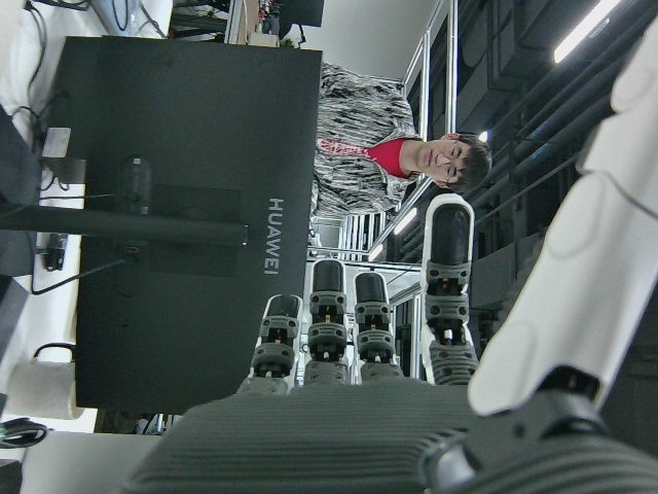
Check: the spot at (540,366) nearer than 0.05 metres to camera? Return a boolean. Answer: False
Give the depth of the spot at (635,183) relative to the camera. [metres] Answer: Looks like 0.089 metres.
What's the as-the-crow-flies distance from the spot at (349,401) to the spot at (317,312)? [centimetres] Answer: Around 11.0 centimetres.
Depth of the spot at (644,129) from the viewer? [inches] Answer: Its depth is about 3.7 inches.
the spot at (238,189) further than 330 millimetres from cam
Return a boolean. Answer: True
